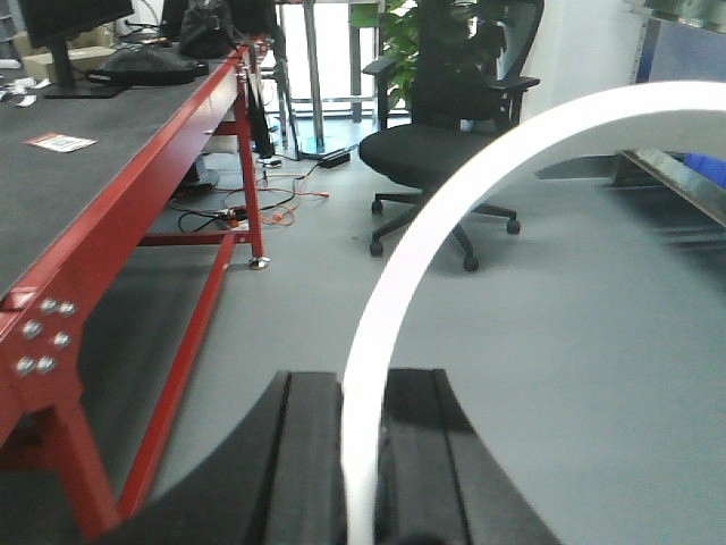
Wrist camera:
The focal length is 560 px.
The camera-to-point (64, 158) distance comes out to 102.6 centimetres.
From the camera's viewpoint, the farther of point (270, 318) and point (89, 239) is point (270, 318).
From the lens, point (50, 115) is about 130.4 centimetres away.
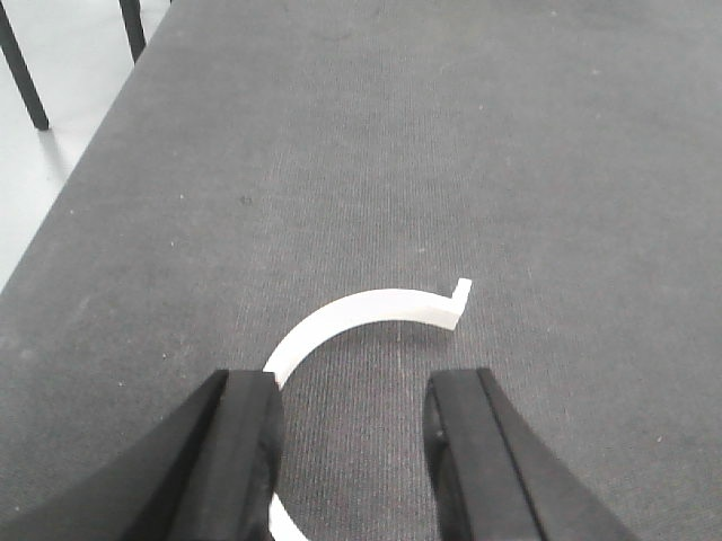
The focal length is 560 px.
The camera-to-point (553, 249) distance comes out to 38.4 centimetres.
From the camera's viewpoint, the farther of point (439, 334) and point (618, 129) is point (618, 129).
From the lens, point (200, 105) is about 47.6 centimetres away.
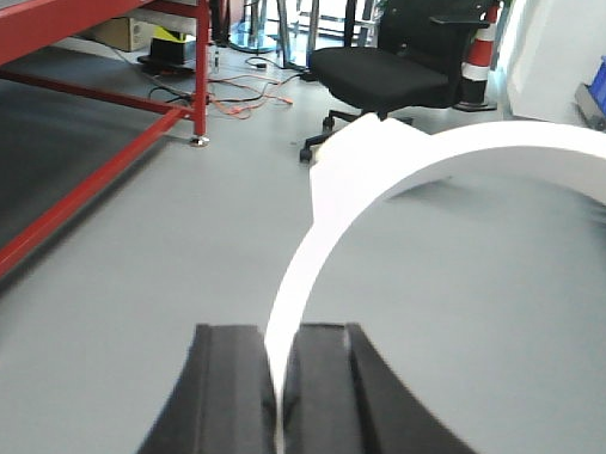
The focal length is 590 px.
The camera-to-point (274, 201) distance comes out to 229.0 centimetres.
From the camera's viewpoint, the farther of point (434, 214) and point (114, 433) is point (434, 214).
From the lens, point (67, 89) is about 267.8 centimetres away.
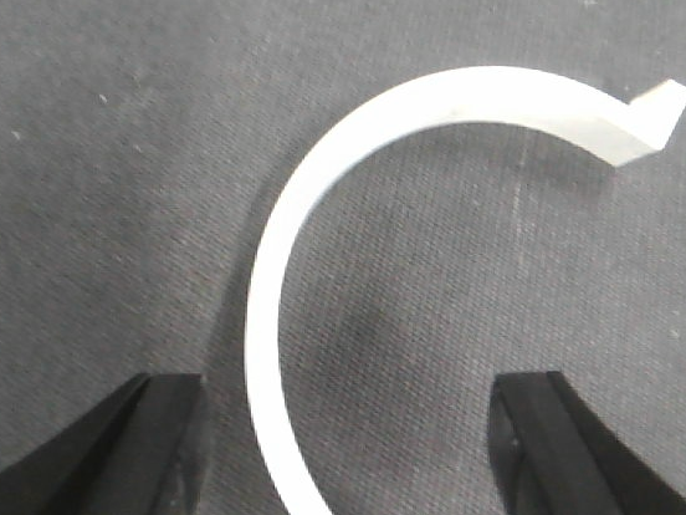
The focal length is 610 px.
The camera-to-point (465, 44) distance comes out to 20.7 centimetres.
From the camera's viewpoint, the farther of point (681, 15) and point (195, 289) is point (681, 15).
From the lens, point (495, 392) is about 10.3 centimetres away.
